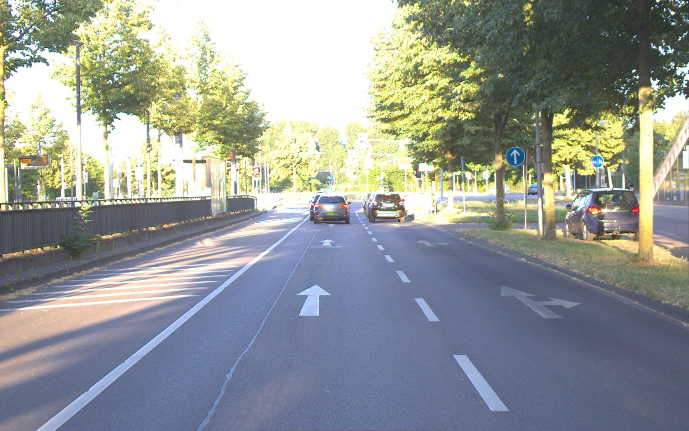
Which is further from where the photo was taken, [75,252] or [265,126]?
[265,126]

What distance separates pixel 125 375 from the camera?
10663mm

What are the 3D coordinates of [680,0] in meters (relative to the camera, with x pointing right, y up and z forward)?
(6.04, 3.72, 21.93)

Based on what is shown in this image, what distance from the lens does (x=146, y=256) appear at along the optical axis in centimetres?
2958

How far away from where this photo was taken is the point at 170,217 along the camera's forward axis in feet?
127

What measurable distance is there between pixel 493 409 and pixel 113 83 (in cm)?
2440

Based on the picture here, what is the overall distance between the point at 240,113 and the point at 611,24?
3020 cm

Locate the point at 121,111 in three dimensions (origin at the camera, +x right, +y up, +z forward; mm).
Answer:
(-5862, 2616, 32706)

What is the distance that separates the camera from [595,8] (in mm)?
22150

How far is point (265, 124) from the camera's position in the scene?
205ft

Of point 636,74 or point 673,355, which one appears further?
point 636,74

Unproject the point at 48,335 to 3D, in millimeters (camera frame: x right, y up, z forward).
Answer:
(-3281, -1381, 13762)

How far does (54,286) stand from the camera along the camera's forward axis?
20.3 m

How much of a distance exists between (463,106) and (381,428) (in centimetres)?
3232

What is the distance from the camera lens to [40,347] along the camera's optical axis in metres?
12.7

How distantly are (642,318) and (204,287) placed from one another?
7.61 m

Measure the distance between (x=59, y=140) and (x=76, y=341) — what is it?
202 ft

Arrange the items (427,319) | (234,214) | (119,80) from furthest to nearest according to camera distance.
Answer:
(234,214) > (119,80) > (427,319)

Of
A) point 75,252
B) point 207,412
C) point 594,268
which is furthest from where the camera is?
point 75,252

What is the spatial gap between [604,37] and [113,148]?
48.2ft

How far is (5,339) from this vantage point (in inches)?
529

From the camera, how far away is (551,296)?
18955 millimetres
